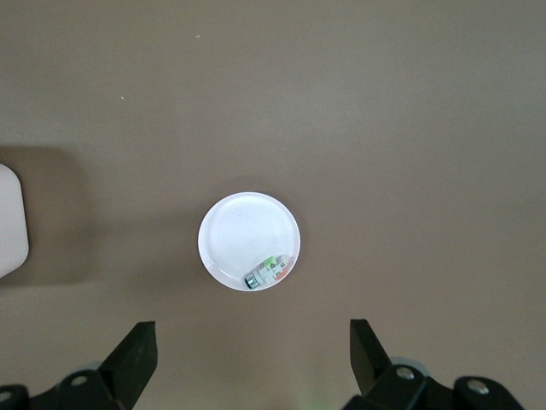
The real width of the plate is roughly 18.6cm.
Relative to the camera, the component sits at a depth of 58.9cm.
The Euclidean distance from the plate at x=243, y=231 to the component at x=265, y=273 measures 8.8cm.
